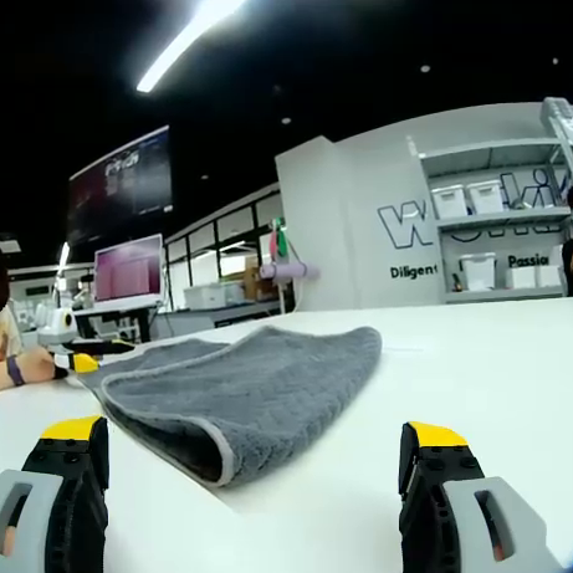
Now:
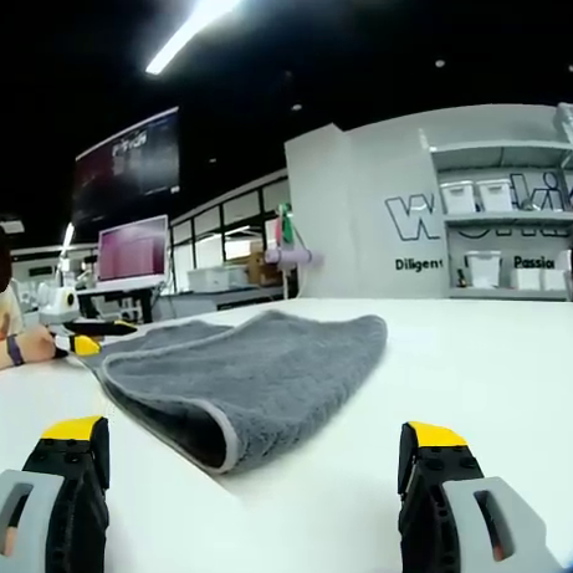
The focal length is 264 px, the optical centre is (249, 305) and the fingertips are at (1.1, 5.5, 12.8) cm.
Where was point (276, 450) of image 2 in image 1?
[271, 464]
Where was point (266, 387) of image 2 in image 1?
[262, 402]
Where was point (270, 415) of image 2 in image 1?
[265, 430]
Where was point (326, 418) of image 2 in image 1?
[320, 431]
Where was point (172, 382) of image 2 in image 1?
[170, 400]
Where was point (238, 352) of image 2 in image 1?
[234, 369]
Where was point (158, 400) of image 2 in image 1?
[156, 419]
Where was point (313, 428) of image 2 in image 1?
[307, 441]
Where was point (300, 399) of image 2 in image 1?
[295, 413]
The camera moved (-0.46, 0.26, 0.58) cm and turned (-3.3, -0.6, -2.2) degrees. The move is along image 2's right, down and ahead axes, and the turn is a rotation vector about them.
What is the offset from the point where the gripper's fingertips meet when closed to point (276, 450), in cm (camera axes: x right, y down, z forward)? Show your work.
Same point in image 1: (271, 464)
Lens distortion: too large to triangulate
Depth ≈ 14.3 cm
Right of the camera ≈ 1.7 cm
Down from the camera ≈ 8.8 cm
Offset = (right, down, depth) - fingertips = (1.7, 8.8, 14.3) - (1.1, 5.5, 12.8) = (0.6, 3.3, 1.5) cm
Is that point where the fingertips would close? no
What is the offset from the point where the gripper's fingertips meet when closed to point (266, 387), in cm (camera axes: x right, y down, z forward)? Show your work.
Same point in image 1: (262, 402)
Lens distortion: small
Without the rotation = (262, 402) rotated by (3.3, 0.6, 2.2) degrees = (261, 386)
Disparity in x = 261 - 266 = -5 px, too small to triangulate
Depth ≈ 23.2 cm
Right of the camera ≈ 1.6 cm
Down from the camera ≈ 7.4 cm
Offset = (right, down, depth) - fingertips = (1.6, 7.4, 23.2) - (1.1, 5.5, 12.8) = (0.5, 1.9, 10.4) cm
Is that point where the fingertips would close? no
